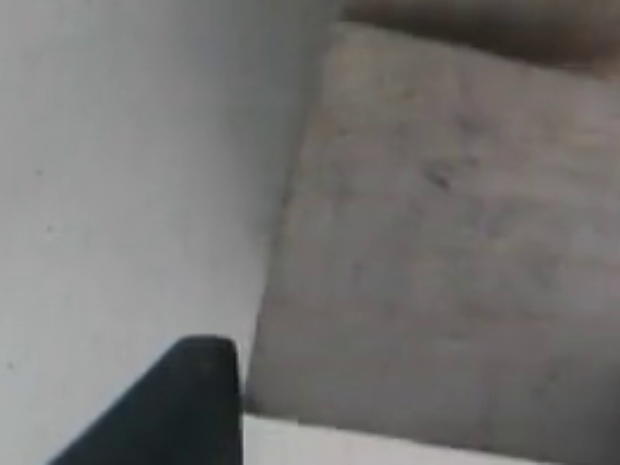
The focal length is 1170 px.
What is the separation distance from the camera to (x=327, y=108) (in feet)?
0.367

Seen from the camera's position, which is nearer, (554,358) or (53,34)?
(554,358)

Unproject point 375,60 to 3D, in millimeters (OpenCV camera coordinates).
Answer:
(6, -16, 112)

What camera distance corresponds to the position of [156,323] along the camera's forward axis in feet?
0.505

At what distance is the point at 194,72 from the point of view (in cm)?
15.8

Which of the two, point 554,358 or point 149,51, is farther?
point 149,51

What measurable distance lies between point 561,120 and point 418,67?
1.5 cm

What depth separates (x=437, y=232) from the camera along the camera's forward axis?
0.111 meters

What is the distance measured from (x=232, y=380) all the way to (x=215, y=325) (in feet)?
0.133

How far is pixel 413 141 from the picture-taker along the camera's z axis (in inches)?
4.40

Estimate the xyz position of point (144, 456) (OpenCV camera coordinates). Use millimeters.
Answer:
(-12, 17, 95)

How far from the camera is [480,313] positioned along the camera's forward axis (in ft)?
0.361

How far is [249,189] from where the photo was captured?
6.14 inches

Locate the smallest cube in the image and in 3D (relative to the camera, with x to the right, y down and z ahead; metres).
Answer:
[475,289], at (0.015, 0.005, 0.110)

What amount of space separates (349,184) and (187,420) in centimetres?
2.6

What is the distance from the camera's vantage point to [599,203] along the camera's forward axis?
111mm
